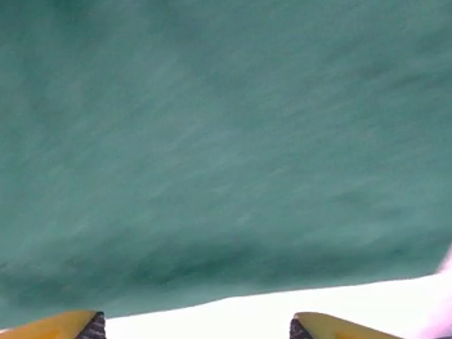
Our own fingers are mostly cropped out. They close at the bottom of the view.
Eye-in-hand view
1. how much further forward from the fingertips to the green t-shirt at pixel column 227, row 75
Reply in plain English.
Moving straight along its axis, the tool tip reaches the level of the green t-shirt after 10.9 centimeters.
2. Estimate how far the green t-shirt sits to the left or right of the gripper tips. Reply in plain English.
The left/right gap between the gripper fingers and the green t-shirt measures 1.1 centimeters right.
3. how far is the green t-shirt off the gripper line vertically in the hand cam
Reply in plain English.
In the wrist camera image, the vertical offset of the green t-shirt from the gripper's pointing line is 1.4 centimeters up.
